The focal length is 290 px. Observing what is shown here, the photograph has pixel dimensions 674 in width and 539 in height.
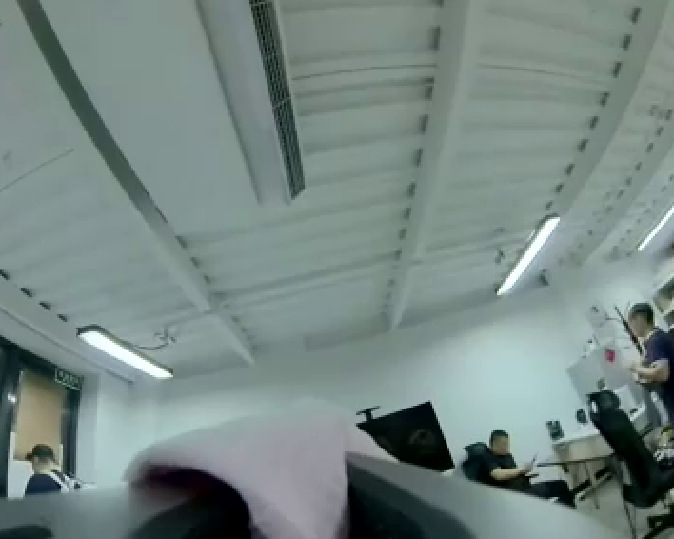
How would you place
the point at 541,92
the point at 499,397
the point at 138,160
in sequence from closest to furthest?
the point at 138,160
the point at 541,92
the point at 499,397

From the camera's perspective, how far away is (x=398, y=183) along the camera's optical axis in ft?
6.627

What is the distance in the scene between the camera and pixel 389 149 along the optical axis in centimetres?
177.4

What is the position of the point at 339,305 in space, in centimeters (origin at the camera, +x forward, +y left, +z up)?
(314.2, -3.4, -39.8)

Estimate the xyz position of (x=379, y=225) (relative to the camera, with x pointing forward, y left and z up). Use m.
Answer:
(2.320, -0.347, 0.355)

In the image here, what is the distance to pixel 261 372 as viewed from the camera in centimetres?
329.3

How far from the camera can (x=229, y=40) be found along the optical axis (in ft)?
2.852

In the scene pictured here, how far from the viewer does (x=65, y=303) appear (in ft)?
6.272

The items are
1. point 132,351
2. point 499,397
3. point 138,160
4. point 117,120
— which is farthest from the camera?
point 499,397

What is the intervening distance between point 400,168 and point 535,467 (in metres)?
3.108

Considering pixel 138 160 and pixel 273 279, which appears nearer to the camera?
pixel 138 160

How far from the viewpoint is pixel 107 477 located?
1.968m

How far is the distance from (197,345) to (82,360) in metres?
1.305

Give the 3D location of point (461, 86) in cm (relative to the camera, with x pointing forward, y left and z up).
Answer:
(132.8, -65.3, 94.8)

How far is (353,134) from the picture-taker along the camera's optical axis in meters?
1.633

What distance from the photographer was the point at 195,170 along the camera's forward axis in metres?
1.210

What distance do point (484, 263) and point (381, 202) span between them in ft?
5.781

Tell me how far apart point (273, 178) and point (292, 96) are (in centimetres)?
40.4

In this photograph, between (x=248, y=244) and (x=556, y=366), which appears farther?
(x=556, y=366)

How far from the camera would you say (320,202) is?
1980 millimetres

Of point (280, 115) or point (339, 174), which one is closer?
point (280, 115)

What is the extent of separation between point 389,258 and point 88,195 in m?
2.409

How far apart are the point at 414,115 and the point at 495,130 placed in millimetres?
689
